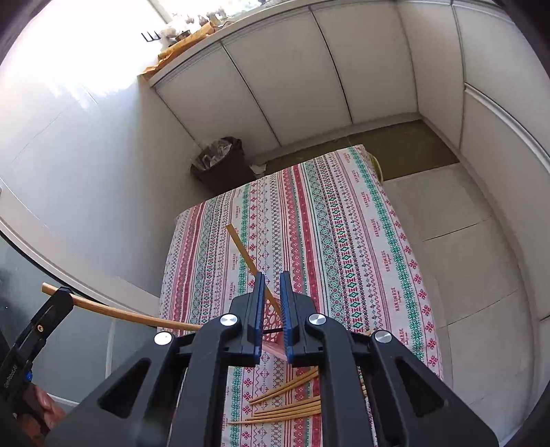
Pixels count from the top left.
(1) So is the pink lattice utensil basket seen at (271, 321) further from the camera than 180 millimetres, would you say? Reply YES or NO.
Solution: YES
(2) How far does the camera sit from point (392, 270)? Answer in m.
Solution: ~0.314 metres
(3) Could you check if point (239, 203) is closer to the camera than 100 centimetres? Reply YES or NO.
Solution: YES
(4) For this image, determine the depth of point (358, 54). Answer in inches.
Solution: ~24.9 inches
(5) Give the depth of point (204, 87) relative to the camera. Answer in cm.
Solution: ~78.6 centimetres
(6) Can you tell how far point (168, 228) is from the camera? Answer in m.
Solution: ~0.751 metres
